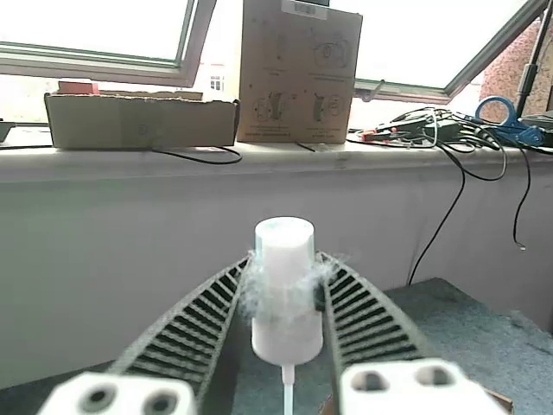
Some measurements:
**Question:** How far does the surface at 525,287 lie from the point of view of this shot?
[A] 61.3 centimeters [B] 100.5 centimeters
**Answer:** [B]

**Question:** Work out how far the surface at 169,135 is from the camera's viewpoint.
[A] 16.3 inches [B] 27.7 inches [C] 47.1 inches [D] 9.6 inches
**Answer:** [A]

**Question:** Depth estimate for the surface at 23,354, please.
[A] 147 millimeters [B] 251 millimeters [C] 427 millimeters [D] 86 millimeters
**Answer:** [C]

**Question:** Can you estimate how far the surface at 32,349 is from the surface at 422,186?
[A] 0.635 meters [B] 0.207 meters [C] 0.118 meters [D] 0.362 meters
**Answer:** [A]

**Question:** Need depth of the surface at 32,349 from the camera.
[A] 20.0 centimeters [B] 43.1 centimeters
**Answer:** [B]

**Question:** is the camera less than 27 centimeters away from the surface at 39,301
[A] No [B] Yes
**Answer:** [A]

